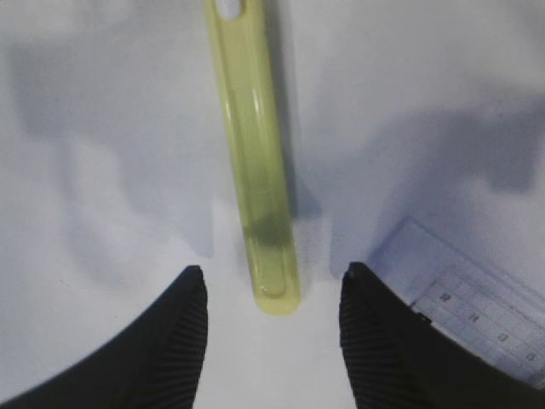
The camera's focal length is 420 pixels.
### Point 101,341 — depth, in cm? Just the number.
16.4

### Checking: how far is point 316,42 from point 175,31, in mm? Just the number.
40

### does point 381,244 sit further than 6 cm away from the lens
Yes

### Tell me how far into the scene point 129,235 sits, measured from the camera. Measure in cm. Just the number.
14.6

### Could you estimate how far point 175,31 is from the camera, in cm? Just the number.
12.1

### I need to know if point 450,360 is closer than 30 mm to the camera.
No

